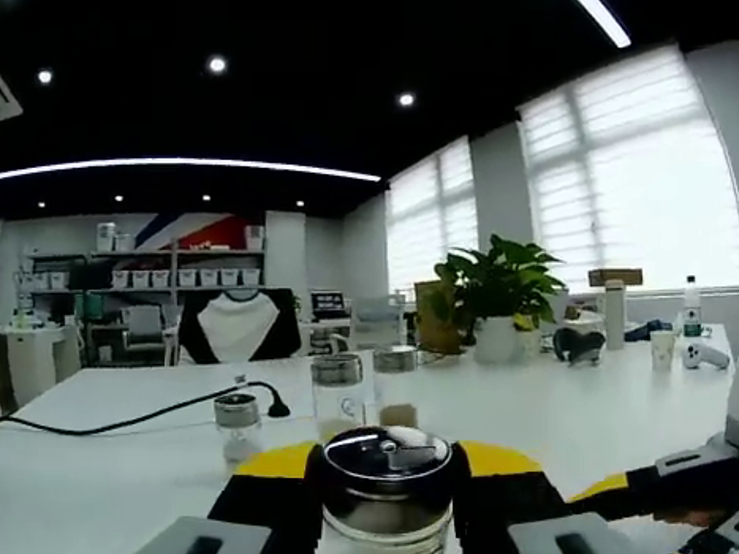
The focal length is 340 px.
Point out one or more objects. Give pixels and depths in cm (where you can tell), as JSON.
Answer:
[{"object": "potted plant", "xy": [499, 298], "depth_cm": 86.4}, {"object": "black cable", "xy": [127, 421]}, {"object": "seasoning bottle", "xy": [386, 546], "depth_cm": 7.9}, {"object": "white table", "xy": [64, 507]}]

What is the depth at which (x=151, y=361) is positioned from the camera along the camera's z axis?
3862mm

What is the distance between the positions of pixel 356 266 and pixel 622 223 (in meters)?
4.019

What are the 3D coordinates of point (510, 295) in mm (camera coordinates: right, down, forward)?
(384, 47, 851)

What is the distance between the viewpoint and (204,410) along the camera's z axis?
496mm

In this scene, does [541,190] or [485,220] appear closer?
[541,190]

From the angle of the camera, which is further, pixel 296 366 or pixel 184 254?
pixel 184 254

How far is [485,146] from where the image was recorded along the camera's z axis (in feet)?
9.529

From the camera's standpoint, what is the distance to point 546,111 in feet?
7.491

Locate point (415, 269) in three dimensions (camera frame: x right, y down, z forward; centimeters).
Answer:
(55.1, -8.8, 397.9)

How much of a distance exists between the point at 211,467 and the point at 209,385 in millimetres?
433

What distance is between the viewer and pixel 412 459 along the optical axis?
0.095 m

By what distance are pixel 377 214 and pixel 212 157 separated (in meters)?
2.469

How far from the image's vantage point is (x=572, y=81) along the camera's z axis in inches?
79.25

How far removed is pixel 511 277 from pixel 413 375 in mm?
558

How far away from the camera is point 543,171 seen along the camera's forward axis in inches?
93.51

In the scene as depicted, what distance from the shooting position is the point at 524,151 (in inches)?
98.75

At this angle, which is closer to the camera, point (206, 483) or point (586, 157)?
point (206, 483)
